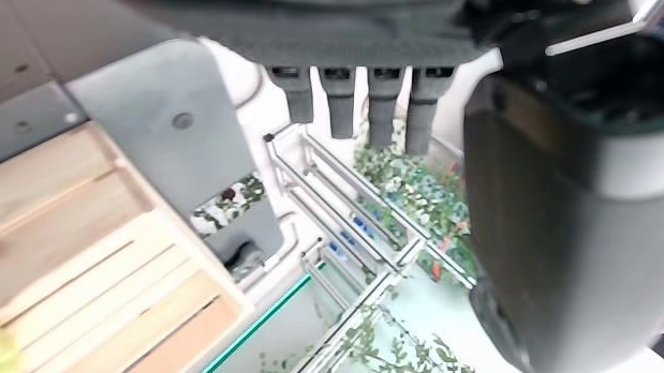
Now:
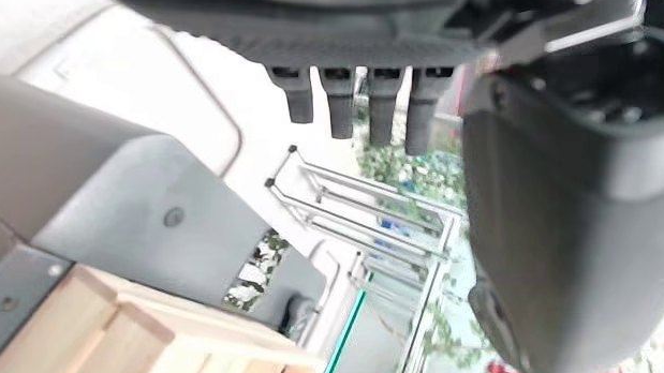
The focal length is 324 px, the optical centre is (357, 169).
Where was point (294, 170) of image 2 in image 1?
[294, 137]
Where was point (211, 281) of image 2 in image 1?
[186, 195]
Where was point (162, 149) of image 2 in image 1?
[200, 59]
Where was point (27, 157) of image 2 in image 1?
[84, 15]
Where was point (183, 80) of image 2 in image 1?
hidden
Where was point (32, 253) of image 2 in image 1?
[59, 95]
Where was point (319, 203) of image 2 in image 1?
[305, 175]
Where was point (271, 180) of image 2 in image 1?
[271, 136]
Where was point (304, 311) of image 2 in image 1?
[252, 258]
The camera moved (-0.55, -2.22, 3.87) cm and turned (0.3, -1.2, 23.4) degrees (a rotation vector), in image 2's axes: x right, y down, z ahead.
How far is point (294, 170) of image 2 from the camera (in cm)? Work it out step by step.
Match in image 1: (294, 137)
Lens distortion: small
Corrected for the turn = (294, 137) rotated by (-0.3, 1.2, -23.4) degrees = (294, 165)
Disparity in y = 165 - 170 = -5 px, too small to triangulate
Depth by eye: about 121.9 cm
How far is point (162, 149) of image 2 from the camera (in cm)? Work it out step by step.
Match in image 1: (200, 59)
Lens distortion: small
Corrected for the turn = (200, 59) rotated by (-0.3, 1.2, -23.4) degrees = (178, 131)
Disparity in y = 131 - 149 = -18 px
Pixels from centre = 131 - 169 = -38 px
Depth = (focal length * move down - pixels from centre * move ahead) / disparity = (324 * (-2.22) - (-38) * 3.87) / (-18) = (-719.28 - (-147.06)) / (-18) = -572.22 / (-18) = 31.8 cm
